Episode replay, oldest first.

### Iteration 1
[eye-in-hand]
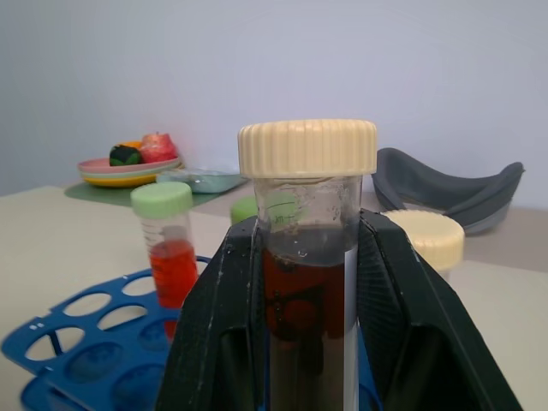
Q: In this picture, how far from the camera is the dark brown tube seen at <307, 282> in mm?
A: 77 mm.
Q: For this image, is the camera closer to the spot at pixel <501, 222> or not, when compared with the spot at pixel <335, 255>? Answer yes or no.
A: No.
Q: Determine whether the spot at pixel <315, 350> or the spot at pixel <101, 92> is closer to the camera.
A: The spot at pixel <315, 350>.

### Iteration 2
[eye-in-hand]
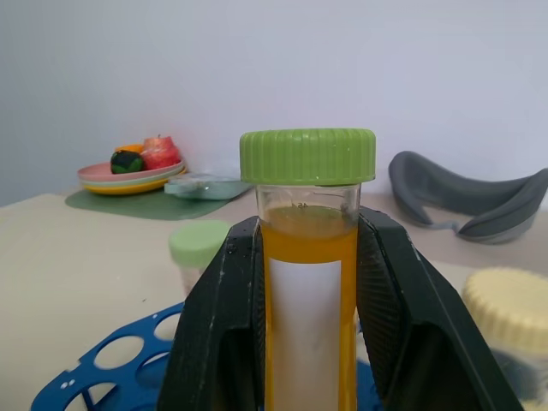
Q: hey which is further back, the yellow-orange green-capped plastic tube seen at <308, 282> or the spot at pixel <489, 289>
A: The spot at pixel <489, 289>.
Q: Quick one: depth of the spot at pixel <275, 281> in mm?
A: 82 mm.
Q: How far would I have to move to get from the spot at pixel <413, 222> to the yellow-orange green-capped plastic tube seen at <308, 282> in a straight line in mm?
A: 410 mm.
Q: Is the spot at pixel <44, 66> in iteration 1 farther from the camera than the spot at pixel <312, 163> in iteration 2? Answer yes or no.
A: Yes.
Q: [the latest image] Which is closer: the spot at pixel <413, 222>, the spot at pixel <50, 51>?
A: The spot at pixel <413, 222>.
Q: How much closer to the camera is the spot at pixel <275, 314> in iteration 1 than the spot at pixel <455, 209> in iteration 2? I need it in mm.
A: 382 mm.
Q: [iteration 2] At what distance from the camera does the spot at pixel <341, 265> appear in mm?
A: 79 mm.
